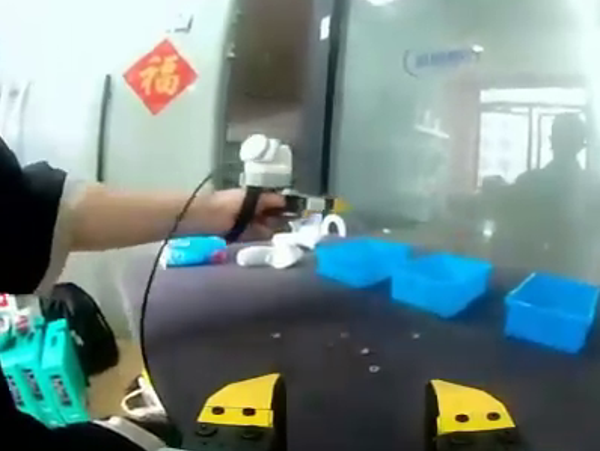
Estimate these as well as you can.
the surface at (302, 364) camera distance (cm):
30.6
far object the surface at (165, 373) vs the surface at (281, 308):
surface at (281, 308)
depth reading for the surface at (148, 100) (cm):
155.2
